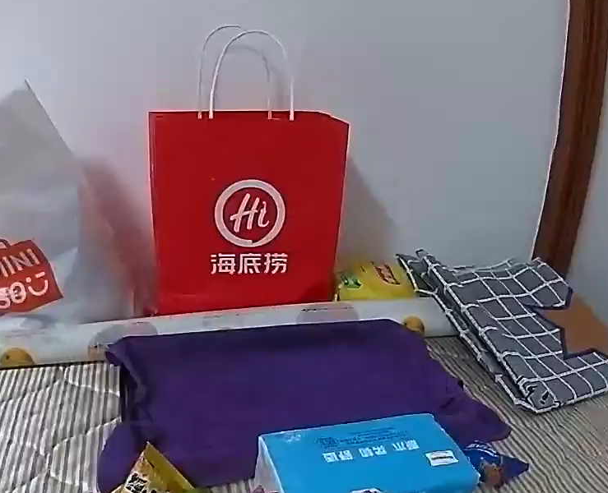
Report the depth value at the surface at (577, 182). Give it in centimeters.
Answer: The camera is 80.8 centimeters from the surface at (577, 182).
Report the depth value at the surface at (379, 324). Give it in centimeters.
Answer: The camera is 62.3 centimeters from the surface at (379, 324).
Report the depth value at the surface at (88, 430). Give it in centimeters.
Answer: The camera is 42.9 centimeters from the surface at (88, 430).
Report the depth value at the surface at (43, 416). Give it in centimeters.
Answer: The camera is 43.9 centimeters from the surface at (43, 416).
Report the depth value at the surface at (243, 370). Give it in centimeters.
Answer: The camera is 54.0 centimeters from the surface at (243, 370).
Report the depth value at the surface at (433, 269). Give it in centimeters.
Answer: The camera is 68.0 centimeters from the surface at (433, 269).
